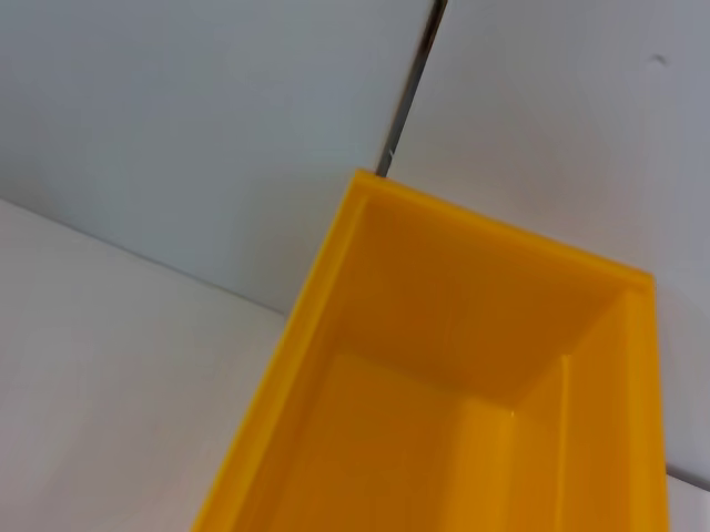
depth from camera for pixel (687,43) about 9.0 in
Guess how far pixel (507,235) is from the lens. about 11.2 in
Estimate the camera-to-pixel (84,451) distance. about 12.1 in
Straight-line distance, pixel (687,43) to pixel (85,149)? about 10.8 in
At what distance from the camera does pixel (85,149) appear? about 13.5 in
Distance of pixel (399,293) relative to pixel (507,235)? about 2.6 in
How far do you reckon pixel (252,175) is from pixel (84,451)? about 5.8 in
